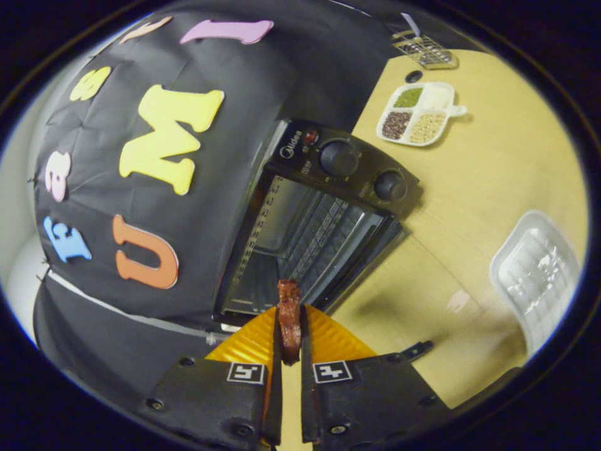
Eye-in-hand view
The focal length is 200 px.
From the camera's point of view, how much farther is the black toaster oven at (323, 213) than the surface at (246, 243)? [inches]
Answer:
6.0 in
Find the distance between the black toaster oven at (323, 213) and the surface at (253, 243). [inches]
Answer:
7.2 in
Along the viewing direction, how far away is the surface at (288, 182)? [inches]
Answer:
7.9 in
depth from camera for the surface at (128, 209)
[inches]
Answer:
19.7 in
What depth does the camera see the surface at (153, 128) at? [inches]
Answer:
16.5 in
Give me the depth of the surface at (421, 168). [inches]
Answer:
10.0 in
